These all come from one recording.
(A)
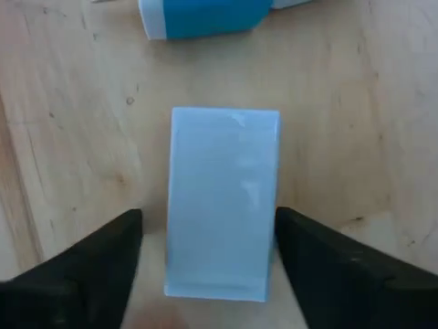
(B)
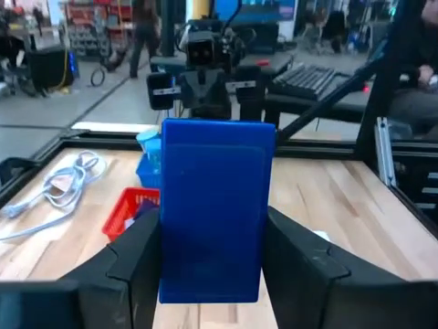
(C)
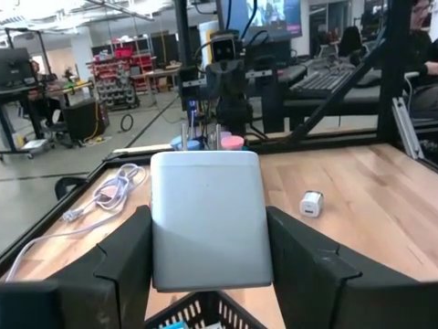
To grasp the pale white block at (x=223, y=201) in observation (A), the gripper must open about 3.1 cm.
